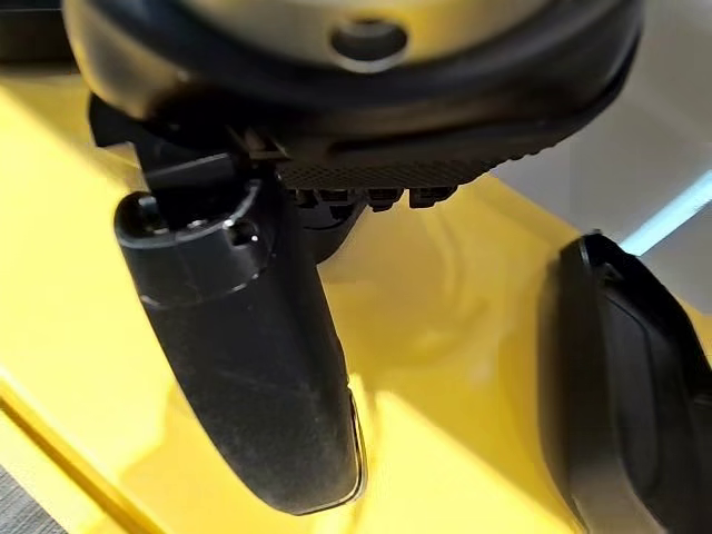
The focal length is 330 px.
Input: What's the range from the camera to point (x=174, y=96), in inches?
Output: 2 in
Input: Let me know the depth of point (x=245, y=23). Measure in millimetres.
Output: 41 mm
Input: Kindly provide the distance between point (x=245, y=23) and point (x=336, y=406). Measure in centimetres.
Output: 7 cm
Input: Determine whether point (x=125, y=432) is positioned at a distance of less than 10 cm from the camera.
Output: no
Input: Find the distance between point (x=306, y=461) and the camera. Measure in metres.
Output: 0.08 m
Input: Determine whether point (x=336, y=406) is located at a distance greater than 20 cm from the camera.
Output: no
